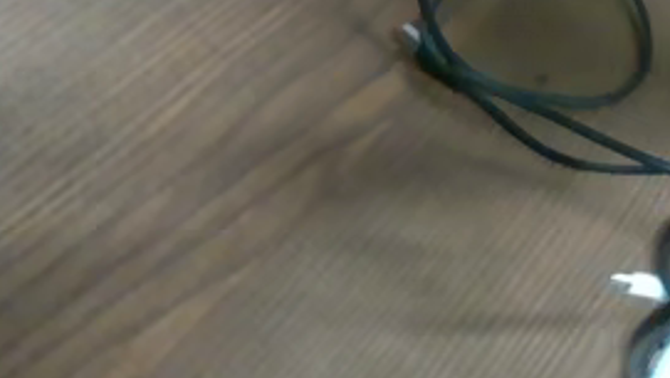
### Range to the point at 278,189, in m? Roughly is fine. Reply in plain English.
From the lens, the point at 278,189 is about 0.38 m away.

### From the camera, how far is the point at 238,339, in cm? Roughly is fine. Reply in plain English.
From where the picture was taken, the point at 238,339 is about 34 cm away.

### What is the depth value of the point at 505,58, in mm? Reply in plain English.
The camera is separated from the point at 505,58 by 428 mm.

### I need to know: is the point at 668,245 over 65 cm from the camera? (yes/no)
No

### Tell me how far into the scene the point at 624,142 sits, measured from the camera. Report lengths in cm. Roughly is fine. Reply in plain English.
The point at 624,142 lies at roughly 41 cm from the camera.

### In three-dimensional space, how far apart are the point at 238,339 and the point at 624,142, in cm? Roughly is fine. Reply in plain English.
distance from the point at 238,339 to the point at 624,142 is roughly 22 cm

